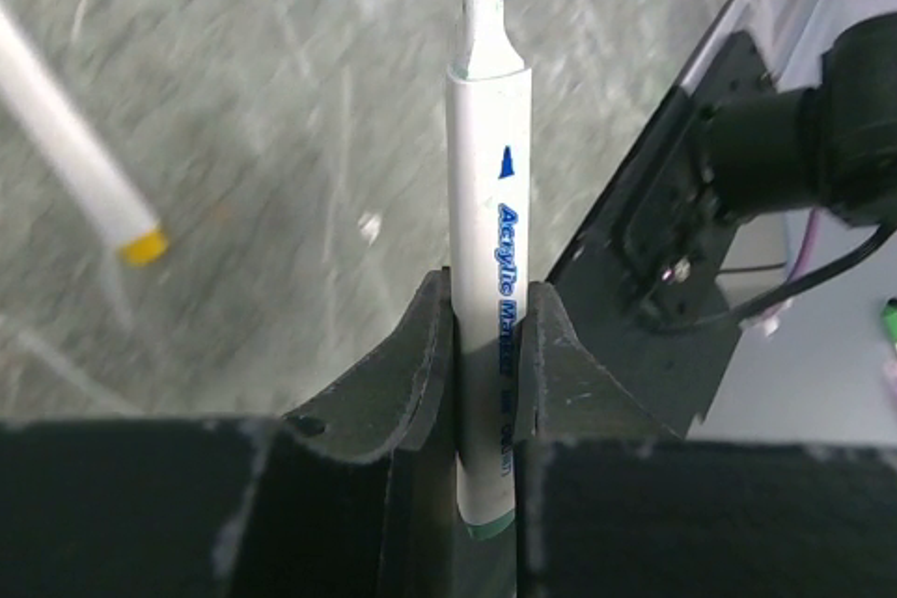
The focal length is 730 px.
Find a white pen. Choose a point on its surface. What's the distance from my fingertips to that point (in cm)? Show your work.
Where the fingertips would meet: at (501, 294), depth ≈ 14.9 cm
White pen: at (489, 82), depth ≈ 9.9 cm
Forward = object depth − fingertip depth = 9.9 − 14.9 = -5.0 cm
Right of the fingertips ≈ 0.0 cm
Down from the fingertips ≈ -3.5 cm
Total distance = √(forward² + right² + down²) = √((-5.0)² + 0.0² + (-3.5)²) = 6.1 cm
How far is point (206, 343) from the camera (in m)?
0.206
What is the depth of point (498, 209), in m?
0.108
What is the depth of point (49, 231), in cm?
18.2
